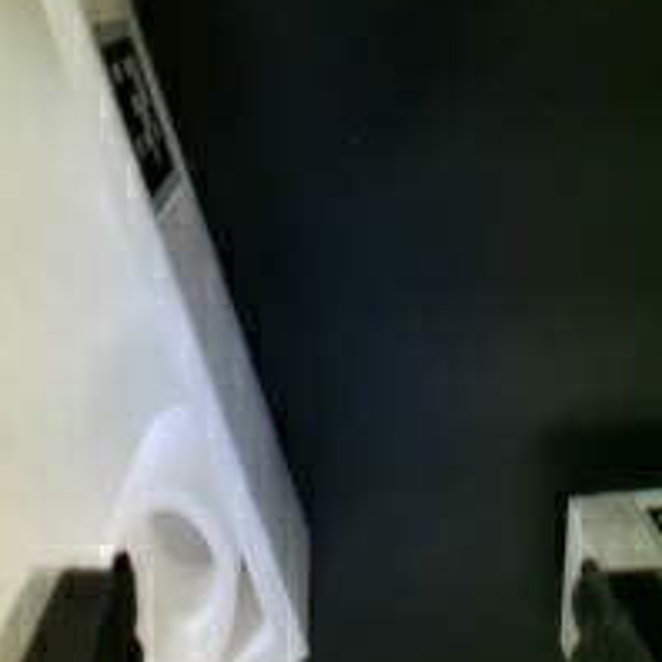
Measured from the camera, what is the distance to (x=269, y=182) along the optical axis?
0.455ft

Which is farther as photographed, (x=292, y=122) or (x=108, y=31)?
(x=292, y=122)

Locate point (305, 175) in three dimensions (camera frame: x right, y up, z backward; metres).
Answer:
(-0.007, 0.023, -0.139)

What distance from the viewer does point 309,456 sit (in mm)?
155

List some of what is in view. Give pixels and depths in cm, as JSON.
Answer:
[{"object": "tag", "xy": [142, 108], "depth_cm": 11.9}]

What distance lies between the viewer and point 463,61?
13.5 cm

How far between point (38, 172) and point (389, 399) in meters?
0.099

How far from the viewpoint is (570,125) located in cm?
13.9

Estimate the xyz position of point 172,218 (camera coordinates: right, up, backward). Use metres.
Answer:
(-0.036, 0.014, -0.119)

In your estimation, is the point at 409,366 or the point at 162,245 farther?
the point at 409,366

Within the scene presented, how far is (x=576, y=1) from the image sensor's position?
5.26 inches

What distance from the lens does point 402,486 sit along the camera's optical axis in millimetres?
158

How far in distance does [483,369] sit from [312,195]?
5.6cm

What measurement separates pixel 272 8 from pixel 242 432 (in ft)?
0.195

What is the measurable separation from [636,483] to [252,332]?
0.384ft

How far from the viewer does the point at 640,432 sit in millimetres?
158

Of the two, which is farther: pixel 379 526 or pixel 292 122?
pixel 379 526

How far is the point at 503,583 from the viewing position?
0.545 ft
